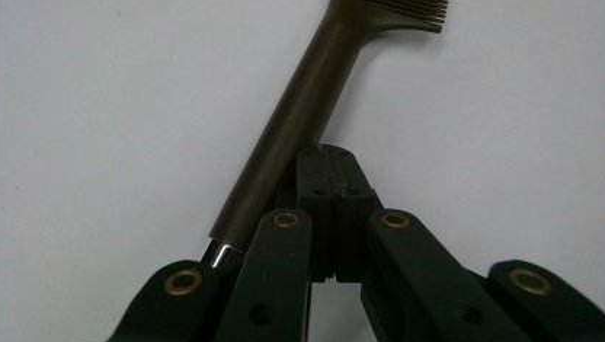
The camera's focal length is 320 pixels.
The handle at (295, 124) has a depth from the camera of 10 cm.
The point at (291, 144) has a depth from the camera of 9 cm.
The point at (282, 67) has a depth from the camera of 13 cm.
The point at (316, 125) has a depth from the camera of 10 cm.
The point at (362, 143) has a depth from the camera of 12 cm.
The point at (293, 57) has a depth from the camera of 13 cm.
